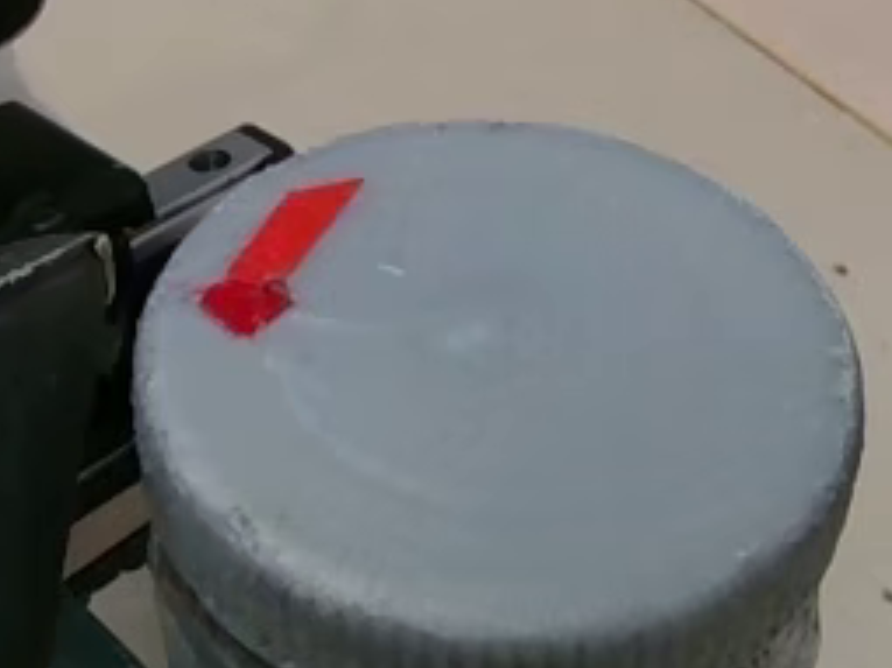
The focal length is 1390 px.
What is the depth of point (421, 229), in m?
0.104
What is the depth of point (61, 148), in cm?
17.5
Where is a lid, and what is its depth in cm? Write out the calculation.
Pixel: (505, 393)
Endpoints: (138, 424), (858, 424)
Size in pixels = 858 - 138 = 720 px
Actual size ≈ 4.8 cm
Distance = focal length · actual size / size in pixels = 1390 · 4.8 / 720 = 9.3 cm
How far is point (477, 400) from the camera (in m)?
0.092
